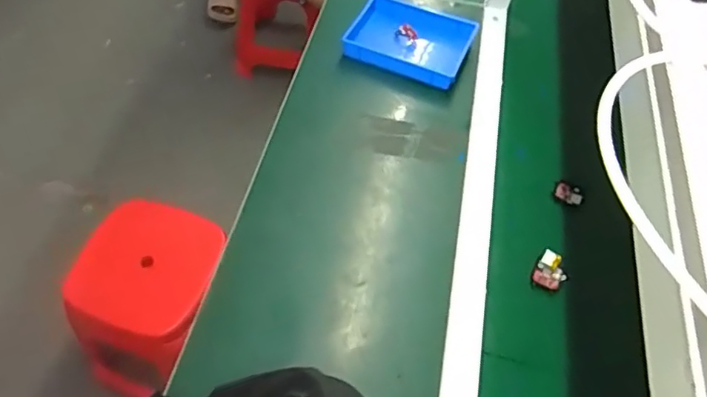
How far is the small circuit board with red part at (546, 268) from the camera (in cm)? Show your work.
Opposite edges: (559, 254), (540, 288)
Actual size ≈ 5.0 cm
Size in pixels = √((559 − 540)² + (288 − 254)²) = 39 px
Focal length ≈ 540 px
Depth = focal length × actual size ÷ size in pixels = 540 × 5.0 ÷ 39 = 69.2 cm
